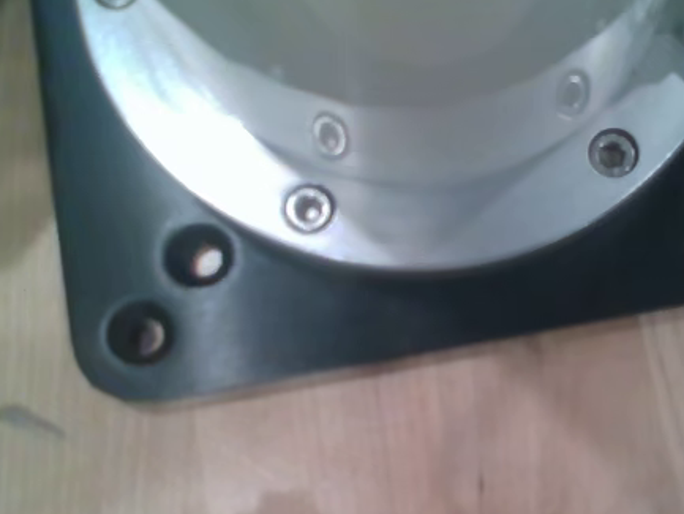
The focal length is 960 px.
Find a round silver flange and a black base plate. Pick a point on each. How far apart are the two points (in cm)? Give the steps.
Round silver flange: pixel (425, 198), depth ≈ 16.8 cm
Black base plate: pixel (285, 315), depth ≈ 17.6 cm
Difference across the image ≈ 3.3 cm
Depth difference = 17.6 - 16.8 = 0.8 cm
Distance = √(difference across the image² + depth difference²) = √(3.3² + 0.8²) = 3.4 cm
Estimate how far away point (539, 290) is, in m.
0.177
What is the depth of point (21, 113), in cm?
18.6
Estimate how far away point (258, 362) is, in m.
0.175
